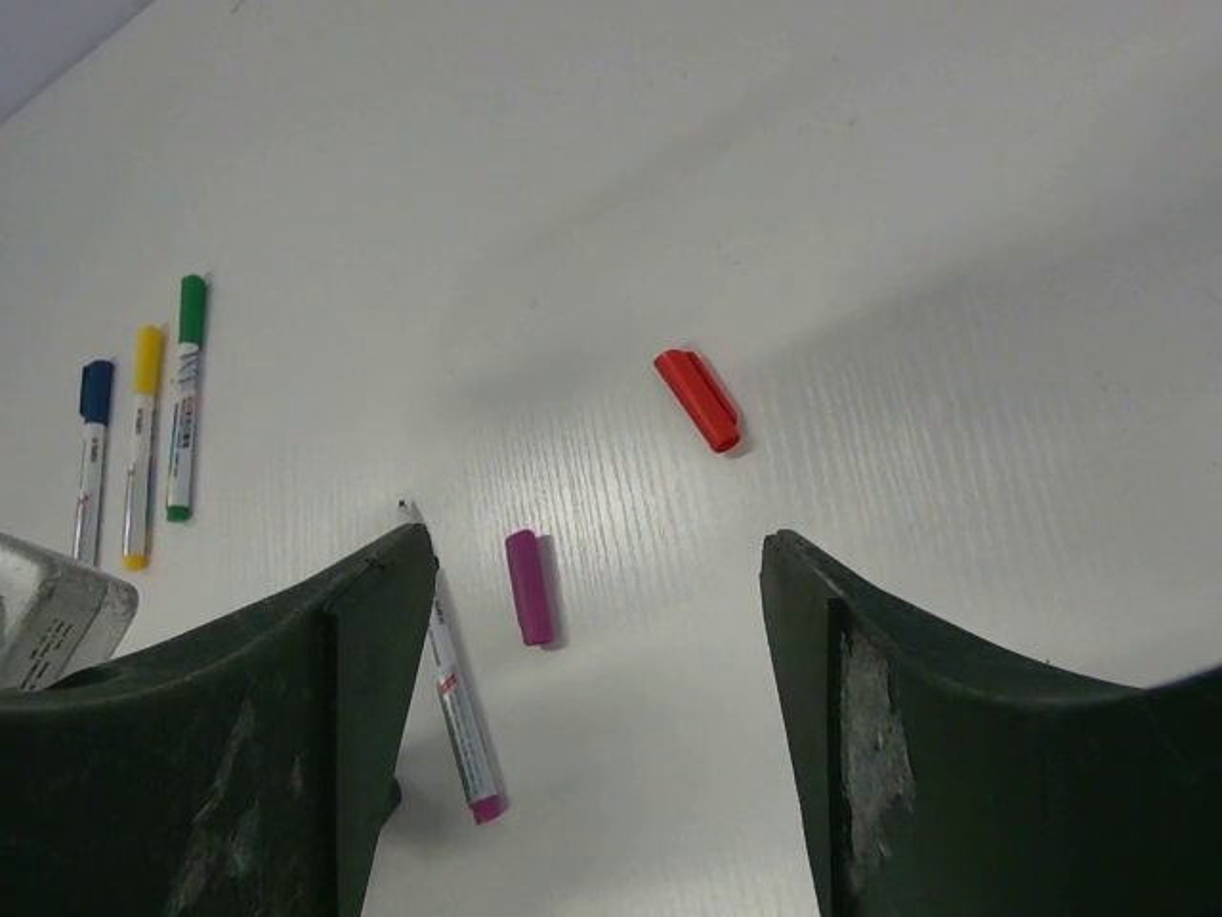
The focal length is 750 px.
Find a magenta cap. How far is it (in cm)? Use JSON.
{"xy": [527, 581], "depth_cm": 27.8}
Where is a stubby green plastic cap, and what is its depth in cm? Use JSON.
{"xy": [193, 310], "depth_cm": 41.8}
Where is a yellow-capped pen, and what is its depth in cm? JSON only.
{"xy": [149, 342], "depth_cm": 43.1}
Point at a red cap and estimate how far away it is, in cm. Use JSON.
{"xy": [680, 367], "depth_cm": 26.8}
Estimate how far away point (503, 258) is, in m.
0.33
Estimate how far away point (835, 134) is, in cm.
26.9
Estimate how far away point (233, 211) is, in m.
0.43
